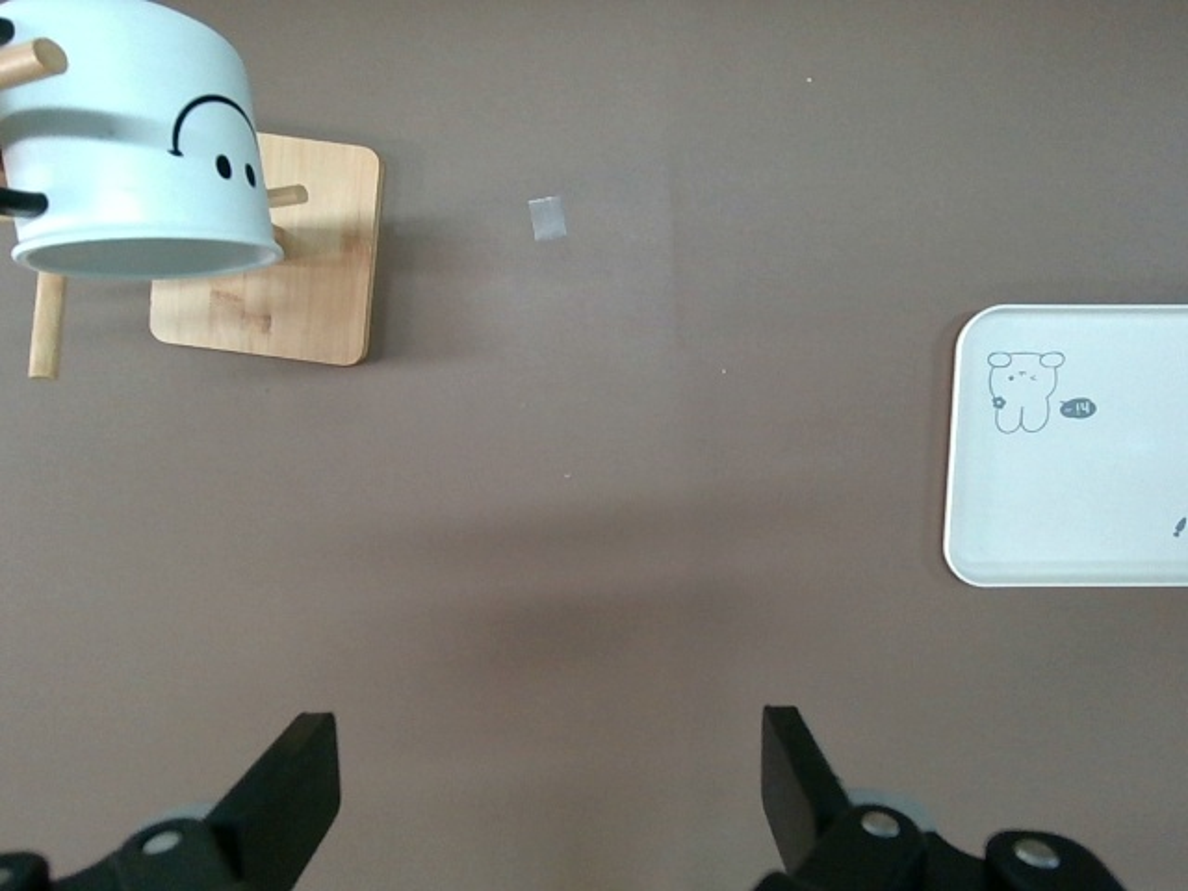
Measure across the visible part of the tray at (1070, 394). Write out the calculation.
True size: about 21.9 cm
Edges: (1066, 307), (1066, 585)
Apparent size = 585 - 307 = 278 px
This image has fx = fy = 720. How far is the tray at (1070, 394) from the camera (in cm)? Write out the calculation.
Depth = focal length * true size / apparent size = 720 * 21.9 / 278 = 56.7 cm
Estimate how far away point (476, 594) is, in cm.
57.2
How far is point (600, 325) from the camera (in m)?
0.544
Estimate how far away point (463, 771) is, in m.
0.592
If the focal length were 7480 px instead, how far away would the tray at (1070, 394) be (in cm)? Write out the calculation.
Depth = focal length * true size / apparent size = 7480 * 21.9 / 278 = 589.3 cm
